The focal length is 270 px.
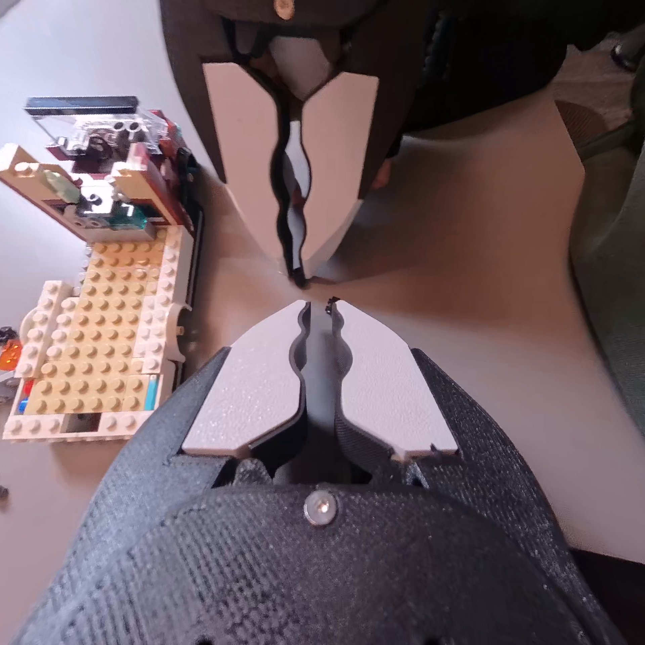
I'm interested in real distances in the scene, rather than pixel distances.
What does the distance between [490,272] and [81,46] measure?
376 millimetres

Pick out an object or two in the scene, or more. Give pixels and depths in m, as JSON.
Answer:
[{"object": "part-built Lego vehicle", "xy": [104, 314], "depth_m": 0.134}]

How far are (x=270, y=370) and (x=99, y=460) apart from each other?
113 millimetres

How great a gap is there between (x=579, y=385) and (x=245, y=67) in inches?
8.37

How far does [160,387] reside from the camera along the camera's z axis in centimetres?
12.3

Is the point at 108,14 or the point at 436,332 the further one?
the point at 108,14

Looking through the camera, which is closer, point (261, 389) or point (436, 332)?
point (261, 389)

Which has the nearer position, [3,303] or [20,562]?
[20,562]

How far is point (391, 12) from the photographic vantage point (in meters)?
0.084

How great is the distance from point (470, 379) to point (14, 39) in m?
0.449

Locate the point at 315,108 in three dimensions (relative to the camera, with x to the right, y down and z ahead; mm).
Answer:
(-2, -81, 102)

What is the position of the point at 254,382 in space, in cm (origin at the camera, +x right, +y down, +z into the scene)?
(-2.0, 1.8, 8.1)

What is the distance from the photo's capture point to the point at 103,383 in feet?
0.402

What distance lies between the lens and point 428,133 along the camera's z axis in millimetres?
203

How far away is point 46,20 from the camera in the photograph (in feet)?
0.792

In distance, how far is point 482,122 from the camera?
8.14 inches

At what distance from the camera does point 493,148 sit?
7.80 inches

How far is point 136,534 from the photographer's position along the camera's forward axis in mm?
49
